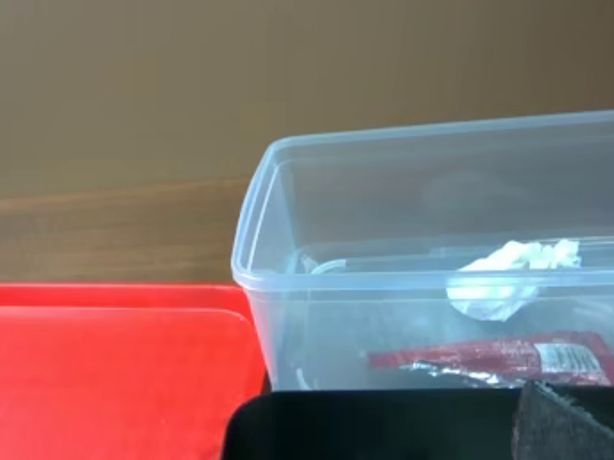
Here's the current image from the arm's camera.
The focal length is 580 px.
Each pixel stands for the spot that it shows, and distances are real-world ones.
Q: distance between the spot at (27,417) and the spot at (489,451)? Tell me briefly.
265 mm

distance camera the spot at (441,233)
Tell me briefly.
The spot at (441,233) sits about 458 mm away.

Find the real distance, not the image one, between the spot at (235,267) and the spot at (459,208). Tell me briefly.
Estimated: 220 mm.

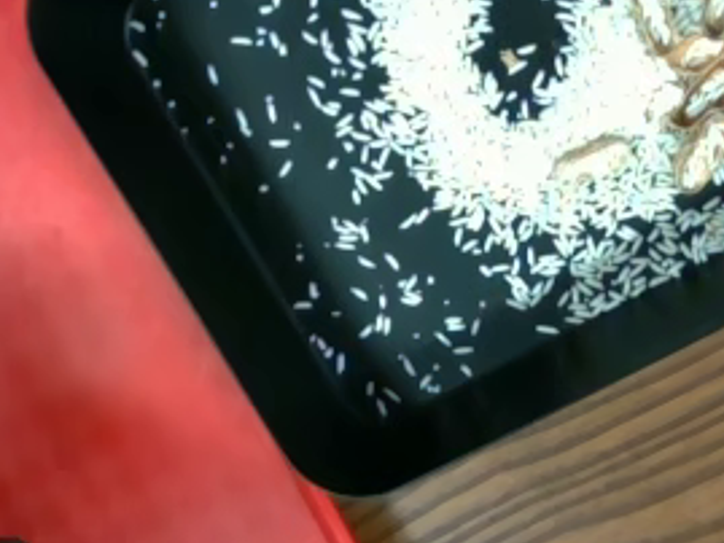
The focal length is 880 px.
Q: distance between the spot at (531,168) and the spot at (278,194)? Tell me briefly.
84 mm

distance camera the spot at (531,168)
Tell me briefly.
The spot at (531,168) sits about 275 mm away.

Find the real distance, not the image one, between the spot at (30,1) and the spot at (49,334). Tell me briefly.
Estimated: 123 mm.

